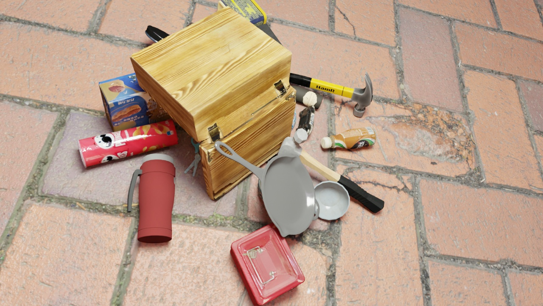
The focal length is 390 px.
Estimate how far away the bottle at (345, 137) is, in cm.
115.1
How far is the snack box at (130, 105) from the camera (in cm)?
99.9
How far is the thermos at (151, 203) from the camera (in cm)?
91.7
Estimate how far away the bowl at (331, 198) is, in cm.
103.7
